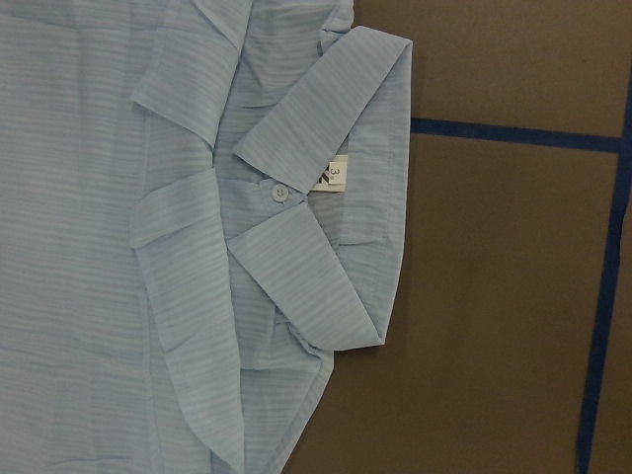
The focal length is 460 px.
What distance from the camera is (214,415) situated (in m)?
0.313

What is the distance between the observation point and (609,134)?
11.38 inches

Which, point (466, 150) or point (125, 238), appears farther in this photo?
point (125, 238)

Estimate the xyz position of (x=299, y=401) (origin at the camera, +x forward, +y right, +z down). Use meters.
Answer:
(0.308, -0.012, 0.112)

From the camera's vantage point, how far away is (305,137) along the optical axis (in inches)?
12.31

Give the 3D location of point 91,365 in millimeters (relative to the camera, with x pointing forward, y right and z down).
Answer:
(327, -162, 94)

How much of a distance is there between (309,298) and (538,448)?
6.91 inches

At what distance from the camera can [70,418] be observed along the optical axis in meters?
0.328

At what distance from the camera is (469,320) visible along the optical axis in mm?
298

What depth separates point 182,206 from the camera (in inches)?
12.61

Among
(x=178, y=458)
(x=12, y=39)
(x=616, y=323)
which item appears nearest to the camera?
(x=616, y=323)

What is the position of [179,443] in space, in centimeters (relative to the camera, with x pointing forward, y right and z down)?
(31.8, -9.6, 14.5)

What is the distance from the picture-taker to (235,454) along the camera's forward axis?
312mm

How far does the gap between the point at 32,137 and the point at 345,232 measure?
24.2 cm

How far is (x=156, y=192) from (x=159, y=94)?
0.229 feet

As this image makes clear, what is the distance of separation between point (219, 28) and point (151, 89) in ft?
0.213

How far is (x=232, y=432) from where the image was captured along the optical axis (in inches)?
12.28

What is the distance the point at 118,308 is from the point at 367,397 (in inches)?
7.30

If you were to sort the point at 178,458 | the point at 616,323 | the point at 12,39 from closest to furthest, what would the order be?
the point at 616,323 < the point at 178,458 < the point at 12,39

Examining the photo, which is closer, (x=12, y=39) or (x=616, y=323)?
(x=616, y=323)

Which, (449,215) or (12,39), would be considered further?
(12,39)

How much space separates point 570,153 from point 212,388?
283 mm

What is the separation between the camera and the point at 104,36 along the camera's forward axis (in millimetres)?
332
